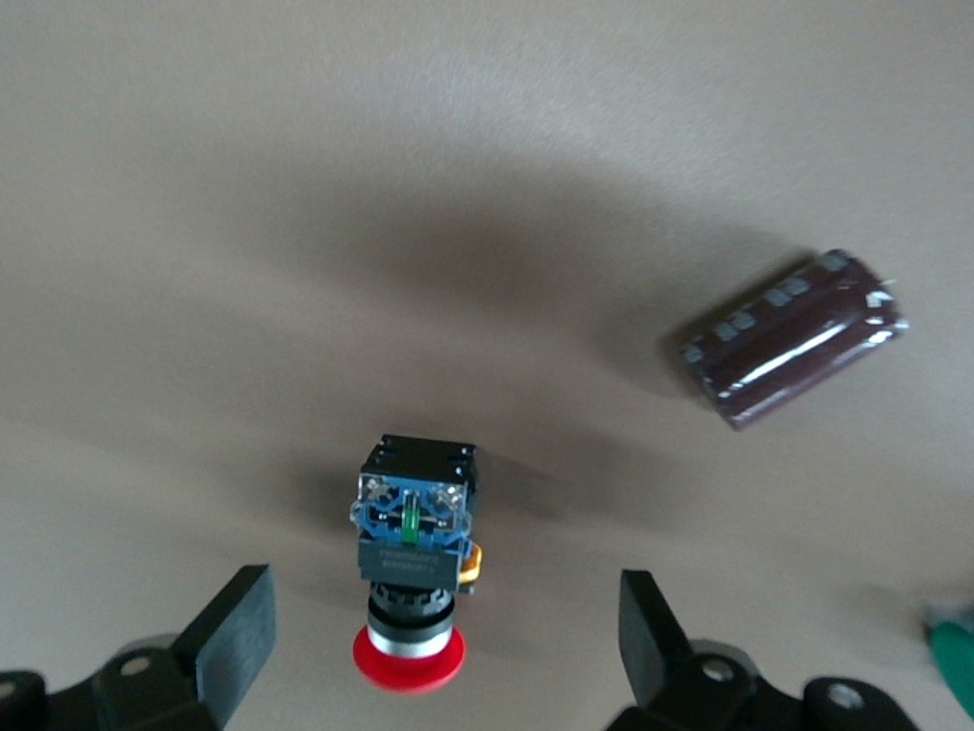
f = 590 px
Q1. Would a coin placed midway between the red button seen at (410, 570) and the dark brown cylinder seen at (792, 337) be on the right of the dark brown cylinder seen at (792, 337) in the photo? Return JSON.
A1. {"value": "no"}

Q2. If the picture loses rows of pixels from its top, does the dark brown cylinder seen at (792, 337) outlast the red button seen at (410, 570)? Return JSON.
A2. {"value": "no"}

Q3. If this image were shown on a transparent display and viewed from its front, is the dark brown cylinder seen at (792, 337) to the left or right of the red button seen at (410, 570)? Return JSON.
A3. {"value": "right"}

